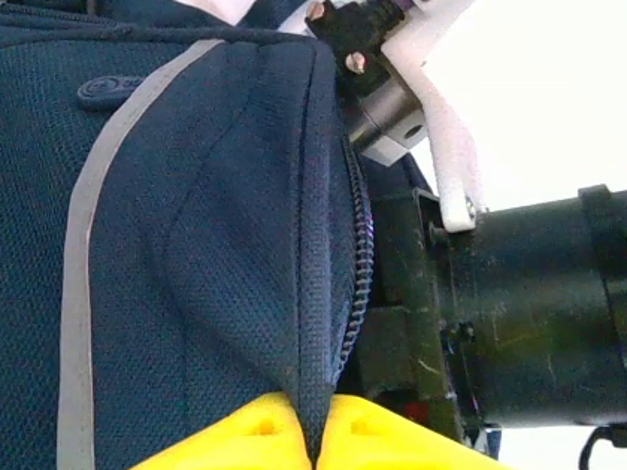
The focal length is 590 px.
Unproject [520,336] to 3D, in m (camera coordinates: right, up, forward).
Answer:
(0.049, -0.024, 0.139)

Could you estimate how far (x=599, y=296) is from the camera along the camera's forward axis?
136 millimetres

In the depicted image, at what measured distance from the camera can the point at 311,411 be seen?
83mm

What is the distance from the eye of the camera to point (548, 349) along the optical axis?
0.450 feet

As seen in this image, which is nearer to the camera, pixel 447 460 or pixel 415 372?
pixel 447 460

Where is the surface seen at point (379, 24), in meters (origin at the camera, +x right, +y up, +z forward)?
(0.018, 0.056, 0.155)

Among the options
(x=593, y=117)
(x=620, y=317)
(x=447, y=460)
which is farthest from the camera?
(x=593, y=117)

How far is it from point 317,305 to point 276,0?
0.34 meters

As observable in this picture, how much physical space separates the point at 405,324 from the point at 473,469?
0.07m

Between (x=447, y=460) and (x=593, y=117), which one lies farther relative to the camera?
(x=593, y=117)

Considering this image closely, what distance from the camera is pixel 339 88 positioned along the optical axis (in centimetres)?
16.0

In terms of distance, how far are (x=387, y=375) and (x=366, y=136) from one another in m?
0.07

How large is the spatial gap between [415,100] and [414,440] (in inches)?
4.03

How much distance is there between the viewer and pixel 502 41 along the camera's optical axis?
46.2 centimetres

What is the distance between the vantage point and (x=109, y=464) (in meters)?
0.13

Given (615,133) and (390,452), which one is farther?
(615,133)

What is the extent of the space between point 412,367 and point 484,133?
0.34 metres

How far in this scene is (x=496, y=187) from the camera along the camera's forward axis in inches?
16.80

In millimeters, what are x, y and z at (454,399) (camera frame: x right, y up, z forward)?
(32, -37, 133)

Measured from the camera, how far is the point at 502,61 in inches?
17.99

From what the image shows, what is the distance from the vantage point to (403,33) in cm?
15.4

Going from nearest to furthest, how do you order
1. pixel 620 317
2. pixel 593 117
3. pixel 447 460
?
pixel 447 460 → pixel 620 317 → pixel 593 117

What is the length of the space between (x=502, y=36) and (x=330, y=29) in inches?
13.86
